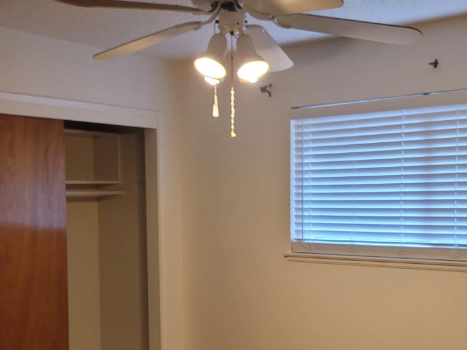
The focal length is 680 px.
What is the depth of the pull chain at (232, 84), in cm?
232.3
